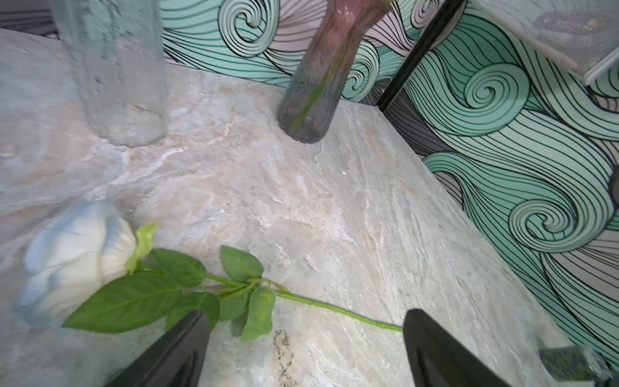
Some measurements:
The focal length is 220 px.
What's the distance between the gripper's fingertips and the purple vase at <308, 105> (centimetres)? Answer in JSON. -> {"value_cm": 33.9}
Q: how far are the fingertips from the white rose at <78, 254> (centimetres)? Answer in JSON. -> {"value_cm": 14.4}
